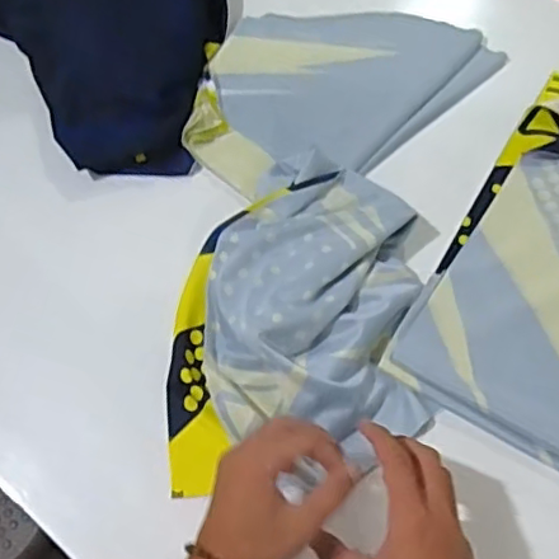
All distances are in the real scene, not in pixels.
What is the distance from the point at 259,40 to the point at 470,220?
30.7 cm

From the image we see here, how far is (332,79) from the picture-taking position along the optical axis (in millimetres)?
775

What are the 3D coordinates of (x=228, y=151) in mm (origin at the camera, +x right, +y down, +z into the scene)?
(-53, -130, 734)

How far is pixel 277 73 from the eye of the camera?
0.782 metres

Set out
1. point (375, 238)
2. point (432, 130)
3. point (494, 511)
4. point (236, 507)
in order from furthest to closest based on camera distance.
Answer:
point (432, 130)
point (375, 238)
point (494, 511)
point (236, 507)

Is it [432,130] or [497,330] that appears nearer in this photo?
[497,330]

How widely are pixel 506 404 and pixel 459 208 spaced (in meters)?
0.202

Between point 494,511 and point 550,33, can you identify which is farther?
point 550,33

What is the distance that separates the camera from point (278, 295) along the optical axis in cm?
63.4

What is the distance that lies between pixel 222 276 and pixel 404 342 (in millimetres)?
180

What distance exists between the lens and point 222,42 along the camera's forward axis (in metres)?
0.800

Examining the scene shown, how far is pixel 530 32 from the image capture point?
2.653 feet

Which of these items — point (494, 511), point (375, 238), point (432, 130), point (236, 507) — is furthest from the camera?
point (432, 130)

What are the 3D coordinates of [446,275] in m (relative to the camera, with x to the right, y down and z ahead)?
(0.158, -0.003, 0.679)

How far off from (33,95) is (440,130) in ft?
1.399

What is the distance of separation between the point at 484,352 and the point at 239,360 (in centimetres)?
22.1

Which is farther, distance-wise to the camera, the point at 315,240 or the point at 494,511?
the point at 315,240

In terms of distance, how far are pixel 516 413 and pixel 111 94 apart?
513mm

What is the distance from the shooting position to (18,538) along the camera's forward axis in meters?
0.929

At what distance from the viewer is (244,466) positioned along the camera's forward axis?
47.1cm

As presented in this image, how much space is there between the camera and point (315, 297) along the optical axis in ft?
2.056

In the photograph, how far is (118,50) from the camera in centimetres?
78.5

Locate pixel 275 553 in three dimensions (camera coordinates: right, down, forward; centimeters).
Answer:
(-0.3, 17.9, 45.1)
